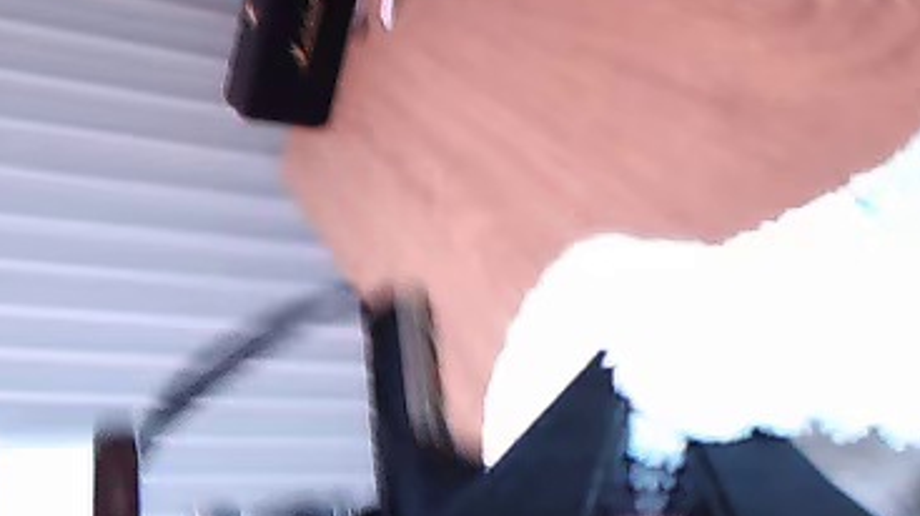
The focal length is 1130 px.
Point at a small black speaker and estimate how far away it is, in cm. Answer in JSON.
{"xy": [299, 8], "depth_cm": 86.3}
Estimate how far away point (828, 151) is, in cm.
39.8
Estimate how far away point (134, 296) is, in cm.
95.0
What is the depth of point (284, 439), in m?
1.058
